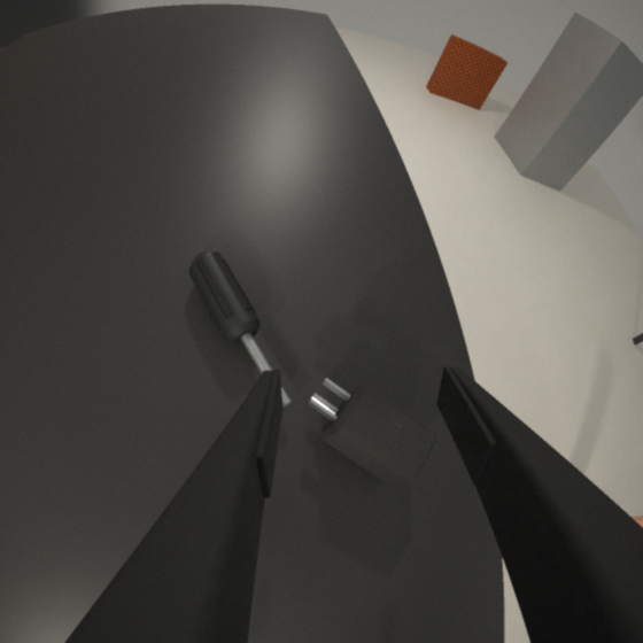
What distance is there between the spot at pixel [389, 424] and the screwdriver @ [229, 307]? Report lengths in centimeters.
9.8 cm
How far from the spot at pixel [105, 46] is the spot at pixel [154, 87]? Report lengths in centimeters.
25.5 cm
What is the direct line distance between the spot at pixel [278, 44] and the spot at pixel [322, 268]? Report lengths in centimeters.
45.0 cm
